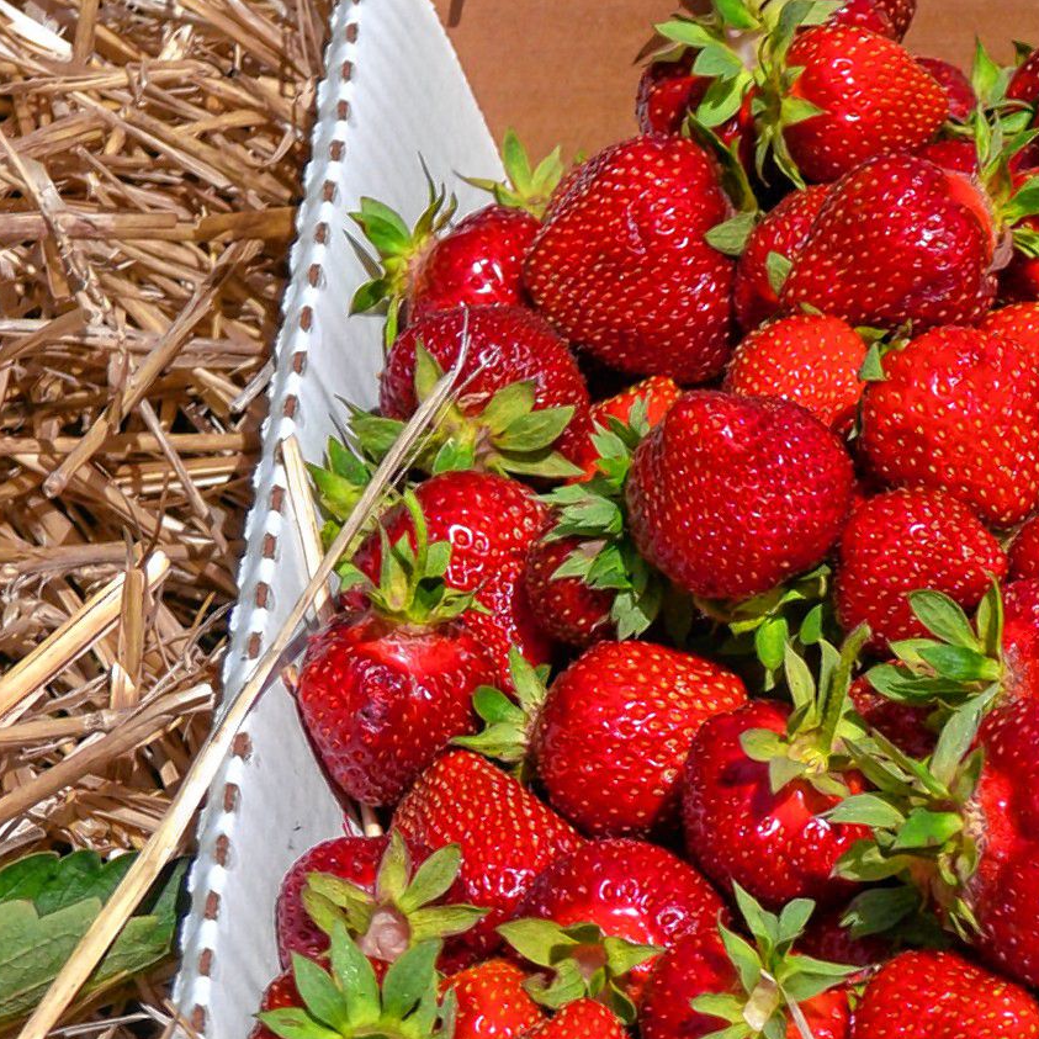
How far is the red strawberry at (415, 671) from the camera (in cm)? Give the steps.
Opposite edges: (475, 593), (330, 778)
True size ≈ 3.7 cm
Size in pixels = sqrt((475 - 330)^2 + (778 - 593)^2) = 235 px
Focal length ≈ 4830 px
Distance from the camera = focal length * true size / size in pixels = 4830 * 3.7 / 235 = 76.0 cm
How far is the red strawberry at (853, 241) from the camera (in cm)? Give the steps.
Opposite edges: (746, 248), (996, 246)
True size ≈ 4.0 cm
Size in pixels = sqrt((996 - 746)^2 + (248 - 246)^2) = 250 px
Distance from the camera = focal length * true size / size in pixels = 4830 * 4.0 / 250 = 77.3 cm
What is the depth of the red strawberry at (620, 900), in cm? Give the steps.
Opposite edges: (538, 873), (720, 919)
True size ≈ 2.8 cm
Size in pixels = sqrt((720 - 538)^2 + (919 - 873)^2) = 188 px
Distance from the camera = focal length * true size / size in pixels = 4830 * 2.8 / 188 = 71.9 cm
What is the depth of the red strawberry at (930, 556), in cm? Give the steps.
Opposite edges: (835, 563), (1007, 563)
True size ≈ 2.6 cm
Size in pixels = 1007 - 835 = 172 px
Distance from the camera = focal length * true size / size in pixels = 4830 * 2.6 / 172 = 73.0 cm
